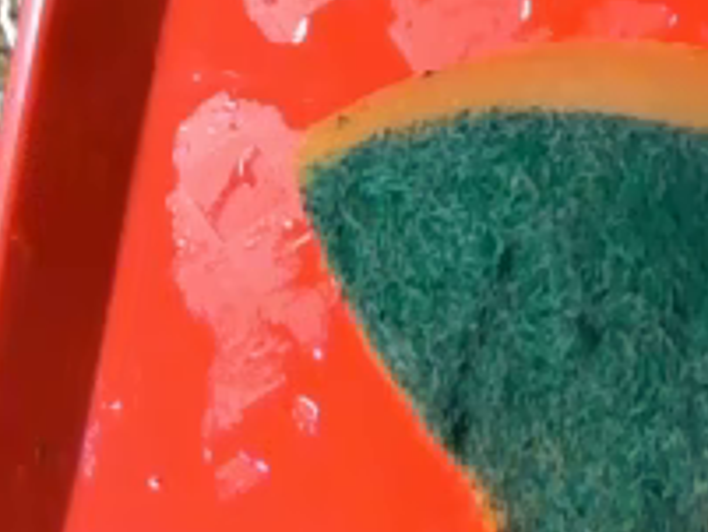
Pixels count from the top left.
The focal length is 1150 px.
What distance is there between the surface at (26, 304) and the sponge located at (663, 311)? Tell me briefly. Around 115 millimeters.
